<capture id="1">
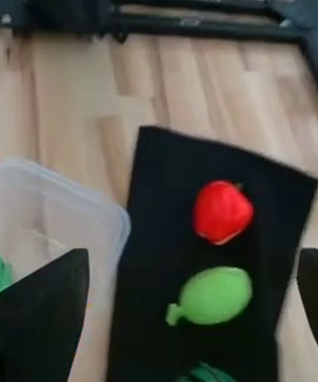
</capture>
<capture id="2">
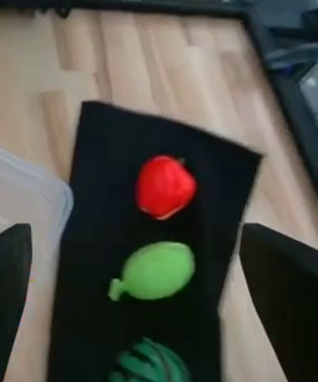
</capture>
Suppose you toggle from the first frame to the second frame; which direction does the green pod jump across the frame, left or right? Left.
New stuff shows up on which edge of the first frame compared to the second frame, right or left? Left.
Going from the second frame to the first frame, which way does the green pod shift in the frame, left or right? Right.
